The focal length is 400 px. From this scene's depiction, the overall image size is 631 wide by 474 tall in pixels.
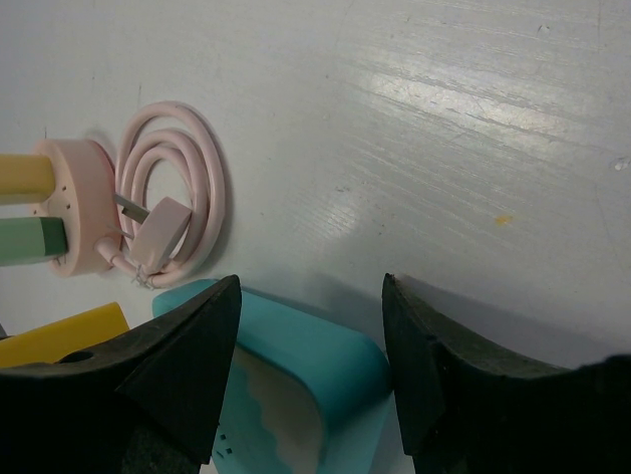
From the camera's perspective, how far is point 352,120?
0.15m

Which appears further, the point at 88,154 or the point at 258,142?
the point at 88,154

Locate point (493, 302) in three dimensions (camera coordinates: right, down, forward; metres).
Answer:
(0.057, 0.021, 0.125)

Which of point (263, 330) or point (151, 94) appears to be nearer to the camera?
point (263, 330)

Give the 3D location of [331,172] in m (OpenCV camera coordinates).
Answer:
(0.007, -0.026, 0.158)

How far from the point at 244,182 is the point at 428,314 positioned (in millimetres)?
120

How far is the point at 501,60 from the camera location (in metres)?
0.11

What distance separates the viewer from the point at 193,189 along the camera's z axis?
201 millimetres

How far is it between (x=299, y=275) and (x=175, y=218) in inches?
2.64

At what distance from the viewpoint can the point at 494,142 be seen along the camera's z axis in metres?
0.12

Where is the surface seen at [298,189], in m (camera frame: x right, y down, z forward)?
(-0.007, -0.021, 0.171)

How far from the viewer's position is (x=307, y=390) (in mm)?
114

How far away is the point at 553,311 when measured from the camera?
11.4 centimetres

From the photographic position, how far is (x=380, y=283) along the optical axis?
5.94 inches

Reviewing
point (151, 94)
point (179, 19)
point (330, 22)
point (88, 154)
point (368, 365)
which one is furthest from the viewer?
point (88, 154)

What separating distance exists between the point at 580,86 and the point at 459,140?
0.03m

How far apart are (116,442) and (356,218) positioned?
0.358 ft

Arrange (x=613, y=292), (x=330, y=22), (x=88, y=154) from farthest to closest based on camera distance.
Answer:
(x=88, y=154), (x=330, y=22), (x=613, y=292)

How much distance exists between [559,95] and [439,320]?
0.231 feet

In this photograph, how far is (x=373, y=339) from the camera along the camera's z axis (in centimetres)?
15.7

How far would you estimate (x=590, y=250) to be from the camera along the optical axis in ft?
0.35

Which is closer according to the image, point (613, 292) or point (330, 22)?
point (613, 292)

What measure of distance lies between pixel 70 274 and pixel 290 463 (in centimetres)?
22.5
